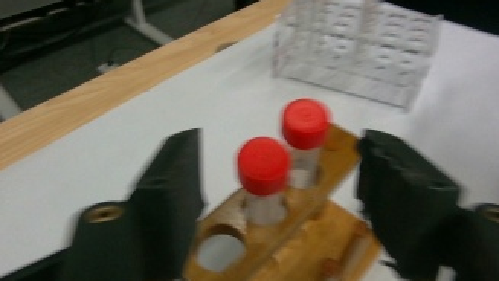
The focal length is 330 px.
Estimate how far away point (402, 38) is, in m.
0.31
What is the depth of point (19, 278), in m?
0.06
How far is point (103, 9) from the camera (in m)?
1.94
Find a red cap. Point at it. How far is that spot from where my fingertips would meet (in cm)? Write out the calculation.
Where the fingertips would meet: at (278, 166), depth ~ 11.4 cm
Red cap: at (263, 158), depth ~ 12.2 cm
Ahead = object depth - fingertip depth = 12.2 - 11.4 = 0.8 cm
Right of the fingertips ~ -0.5 cm
Down from the fingertips ~ -0.2 cm
Distance = sqrt(ahead**2 + right**2 + down**2) = sqrt(0.8**2 + (-0.5)**2 + (-0.2)**2) = 1.0 cm
